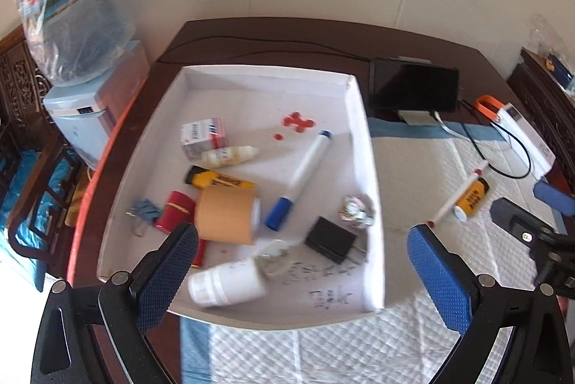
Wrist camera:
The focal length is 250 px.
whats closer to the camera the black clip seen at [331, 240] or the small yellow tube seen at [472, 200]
The black clip.
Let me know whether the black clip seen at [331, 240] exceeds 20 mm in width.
Yes.
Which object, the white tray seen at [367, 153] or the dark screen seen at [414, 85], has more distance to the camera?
The dark screen.
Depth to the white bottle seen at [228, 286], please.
Approx. 17.0 cm.
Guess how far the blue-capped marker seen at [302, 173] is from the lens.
Approx. 26.4 cm.
